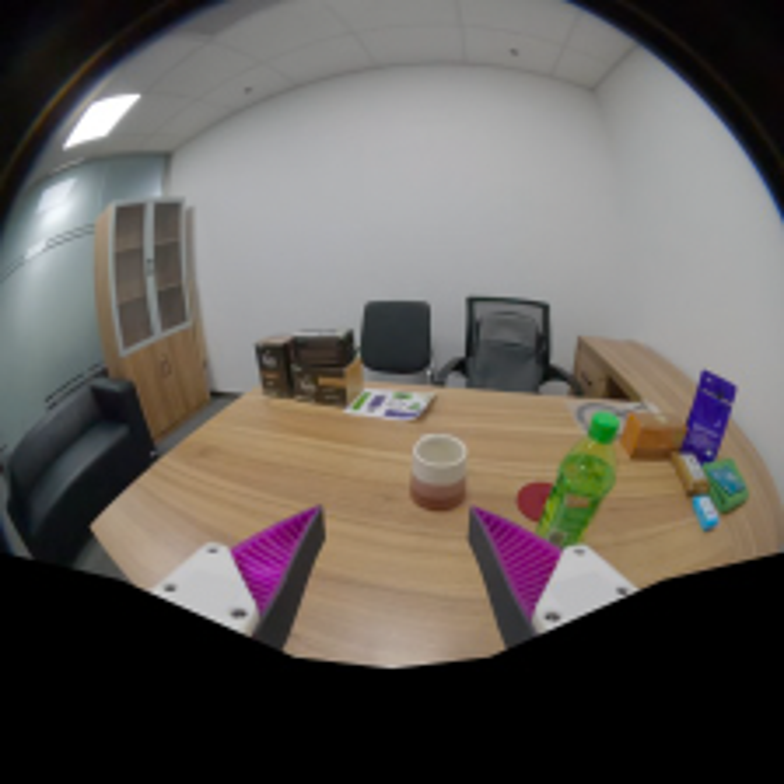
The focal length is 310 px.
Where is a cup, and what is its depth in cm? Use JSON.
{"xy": [435, 470], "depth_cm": 38.1}
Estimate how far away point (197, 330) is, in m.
2.12
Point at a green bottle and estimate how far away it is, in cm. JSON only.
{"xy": [586, 474], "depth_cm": 22.8}
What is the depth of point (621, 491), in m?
0.38
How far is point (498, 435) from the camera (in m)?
0.58
